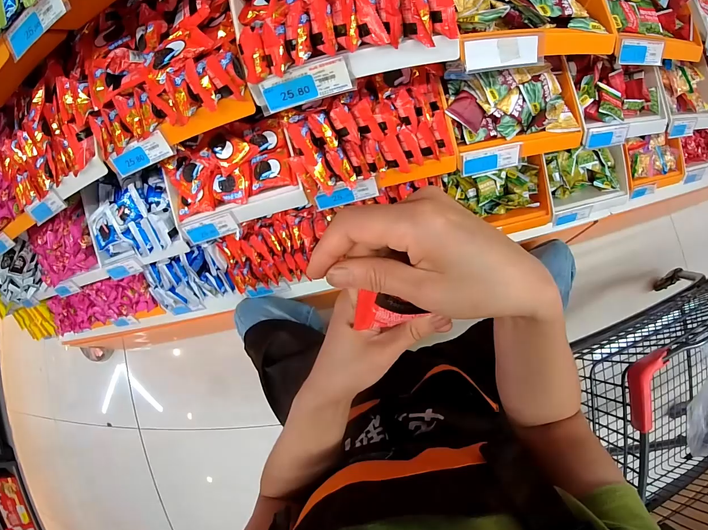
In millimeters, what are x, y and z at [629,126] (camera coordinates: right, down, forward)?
(440, -217, 395)

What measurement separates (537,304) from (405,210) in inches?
3.71

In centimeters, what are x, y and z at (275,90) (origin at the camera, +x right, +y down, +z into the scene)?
(-8.2, -17.5, 31.4)

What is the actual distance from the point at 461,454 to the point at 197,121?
41.6 cm

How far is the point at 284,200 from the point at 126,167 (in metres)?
0.23

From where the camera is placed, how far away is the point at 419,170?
450 mm

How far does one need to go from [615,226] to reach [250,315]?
4.494ft

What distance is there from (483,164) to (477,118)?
2.70 inches

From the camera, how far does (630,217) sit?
1.10 m

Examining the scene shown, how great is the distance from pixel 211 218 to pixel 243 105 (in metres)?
0.21

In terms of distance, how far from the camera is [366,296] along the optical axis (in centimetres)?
22.1

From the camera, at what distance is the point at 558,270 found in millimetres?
554

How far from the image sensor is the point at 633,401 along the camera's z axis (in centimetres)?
27.3

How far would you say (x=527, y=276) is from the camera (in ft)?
0.57

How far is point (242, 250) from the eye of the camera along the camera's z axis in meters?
0.62

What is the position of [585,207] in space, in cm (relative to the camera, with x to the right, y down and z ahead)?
(48.0, -11.3, 60.2)

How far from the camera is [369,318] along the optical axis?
0.754 ft

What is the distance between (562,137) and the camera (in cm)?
42.8
